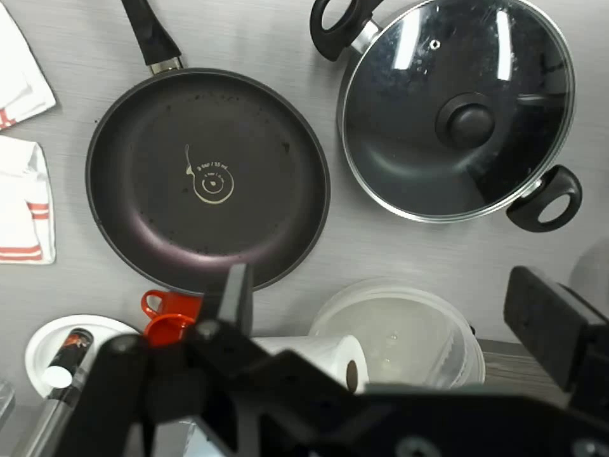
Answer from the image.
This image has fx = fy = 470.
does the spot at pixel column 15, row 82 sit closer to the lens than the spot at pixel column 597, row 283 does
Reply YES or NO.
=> YES
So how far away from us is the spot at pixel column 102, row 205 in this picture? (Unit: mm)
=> It's about 608 mm away.
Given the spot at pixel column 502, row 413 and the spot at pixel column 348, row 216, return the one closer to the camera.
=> I'd say the spot at pixel column 502, row 413.
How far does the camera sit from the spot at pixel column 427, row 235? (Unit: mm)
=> I'd estimate 680 mm.
